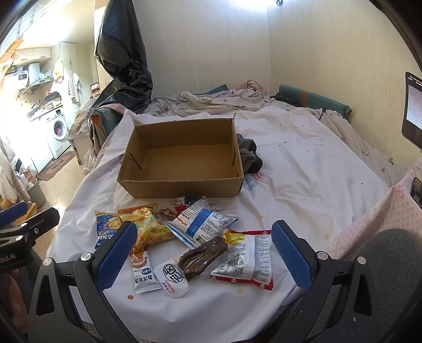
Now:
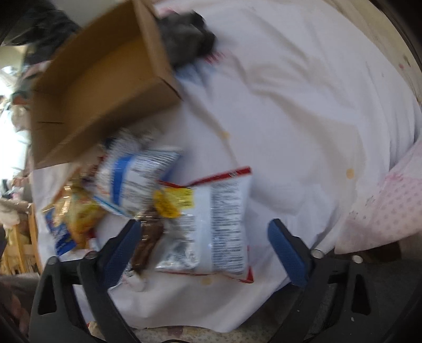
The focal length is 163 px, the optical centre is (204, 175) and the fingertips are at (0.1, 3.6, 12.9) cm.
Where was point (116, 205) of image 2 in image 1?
[187, 233]
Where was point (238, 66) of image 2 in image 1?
[271, 184]
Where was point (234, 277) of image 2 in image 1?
[262, 283]
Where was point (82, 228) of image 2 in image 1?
[147, 239]
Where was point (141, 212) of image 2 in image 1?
[209, 240]
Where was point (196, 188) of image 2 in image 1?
[246, 234]
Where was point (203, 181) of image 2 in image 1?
[249, 233]
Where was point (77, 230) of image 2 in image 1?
[143, 238]
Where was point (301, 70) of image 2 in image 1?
[305, 189]
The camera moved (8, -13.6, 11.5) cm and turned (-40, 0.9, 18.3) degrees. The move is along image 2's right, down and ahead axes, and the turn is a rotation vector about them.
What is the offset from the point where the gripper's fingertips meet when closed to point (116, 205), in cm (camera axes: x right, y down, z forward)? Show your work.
Match in image 1: (187, 233)
Lens distortion: noticeable, but triangulation still works here
With the camera's turn undone = (187, 233) rotated by (40, -0.9, -18.3) degrees = (185, 119)
Disparity in y = 119 - 205 = -86 px
Pixels from centre = 119 - 175 = -56 px
Depth = (focal length * move down - pixels from centre * move ahead) / disparity = (163 * (-13.6) - (-56) * 11.5) / (-86) = (-2216.8 - (-644)) / (-86) = -1572.8 / (-86) = 18.3 cm
Right of the camera ≈ -11.2 cm
Down from the camera ≈ 3.8 cm
From the fingertips = (right, down, depth) - fingertips = (-11.2, 3.8, 18.3) - (0.1, 3.6, 12.9) = (-11.3, 0.2, 5.4) cm
Between the fingers? no
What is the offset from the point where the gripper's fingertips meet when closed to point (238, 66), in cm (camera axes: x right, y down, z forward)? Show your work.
Match in image 1: (271, 184)
Lens distortion: too large to triangulate
Depth ≈ 21.9 cm
Right of the camera ≈ 5.7 cm
Down from the camera ≈ -17.9 cm
From the fingertips = (right, down, depth) - fingertips = (5.7, -17.9, 21.9) - (0.1, 3.6, 12.9) = (5.6, -21.5, 9.0) cm
Between the fingers? no
